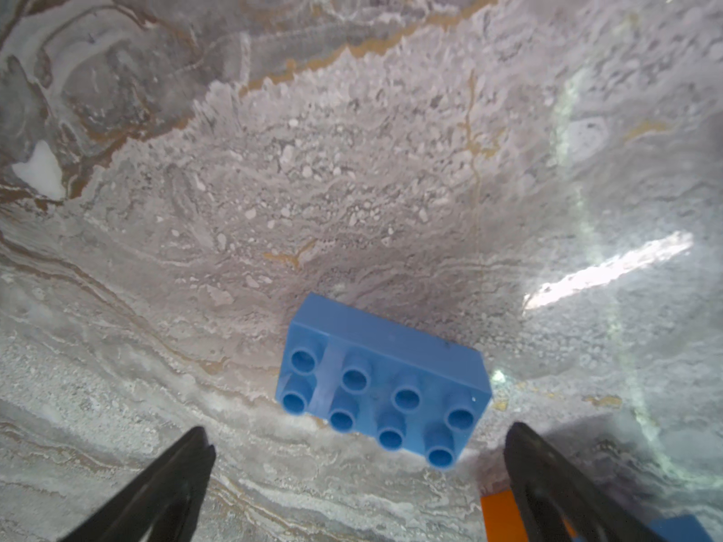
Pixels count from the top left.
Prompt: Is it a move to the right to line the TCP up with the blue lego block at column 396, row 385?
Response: Yes.

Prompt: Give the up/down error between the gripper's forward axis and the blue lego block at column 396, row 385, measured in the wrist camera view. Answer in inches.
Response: Up 0.7 inches.

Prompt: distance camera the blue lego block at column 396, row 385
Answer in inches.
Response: 3.5 inches.

